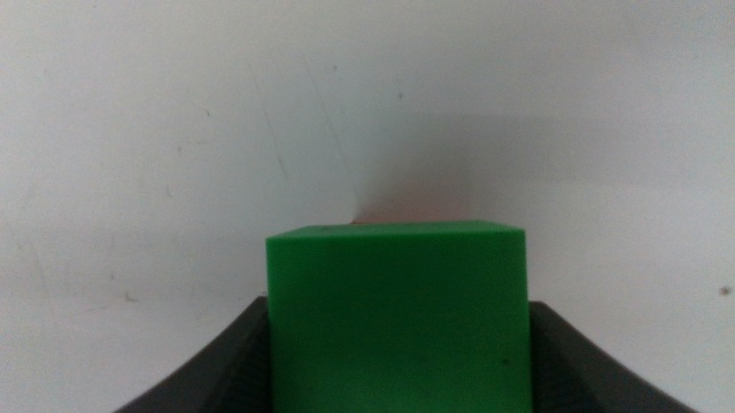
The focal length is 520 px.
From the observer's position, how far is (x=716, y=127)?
204 mm

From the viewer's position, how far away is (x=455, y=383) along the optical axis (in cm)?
10.6

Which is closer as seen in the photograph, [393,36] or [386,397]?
[386,397]

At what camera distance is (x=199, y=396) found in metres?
0.08

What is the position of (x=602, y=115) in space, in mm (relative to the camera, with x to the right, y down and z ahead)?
(93, -36, 207)

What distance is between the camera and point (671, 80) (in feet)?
0.67

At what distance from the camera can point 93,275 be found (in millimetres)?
226

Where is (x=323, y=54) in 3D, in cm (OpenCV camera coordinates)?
(-1.8, -6.2, 21.3)

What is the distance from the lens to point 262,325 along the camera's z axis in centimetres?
10.4

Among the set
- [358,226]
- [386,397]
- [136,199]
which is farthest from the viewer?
[136,199]

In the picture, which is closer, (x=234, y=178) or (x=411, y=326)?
(x=411, y=326)

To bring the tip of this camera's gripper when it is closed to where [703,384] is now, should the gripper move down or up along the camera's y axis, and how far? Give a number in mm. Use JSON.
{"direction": "down", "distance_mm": 41}

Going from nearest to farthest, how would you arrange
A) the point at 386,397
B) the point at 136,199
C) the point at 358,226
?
the point at 386,397, the point at 358,226, the point at 136,199

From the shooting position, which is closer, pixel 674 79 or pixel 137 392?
pixel 674 79

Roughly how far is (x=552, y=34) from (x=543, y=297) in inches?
4.15

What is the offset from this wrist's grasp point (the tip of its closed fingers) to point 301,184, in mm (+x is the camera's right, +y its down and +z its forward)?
(-34, -40, 99)

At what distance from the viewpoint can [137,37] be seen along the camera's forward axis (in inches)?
8.63

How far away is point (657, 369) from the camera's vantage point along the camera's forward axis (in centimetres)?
21.0

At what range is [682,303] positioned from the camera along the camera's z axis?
208 millimetres

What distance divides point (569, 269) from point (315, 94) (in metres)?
0.12

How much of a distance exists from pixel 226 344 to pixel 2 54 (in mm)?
206

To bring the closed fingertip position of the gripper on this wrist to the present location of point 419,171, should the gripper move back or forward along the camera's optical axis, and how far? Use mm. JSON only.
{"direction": "forward", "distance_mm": 95}

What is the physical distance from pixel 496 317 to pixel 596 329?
0.13 m

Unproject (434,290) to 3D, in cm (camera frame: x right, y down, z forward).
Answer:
(1.4, 1.8, 10.8)

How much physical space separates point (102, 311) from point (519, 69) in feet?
0.67

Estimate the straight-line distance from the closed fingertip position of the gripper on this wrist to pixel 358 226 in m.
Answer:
0.09
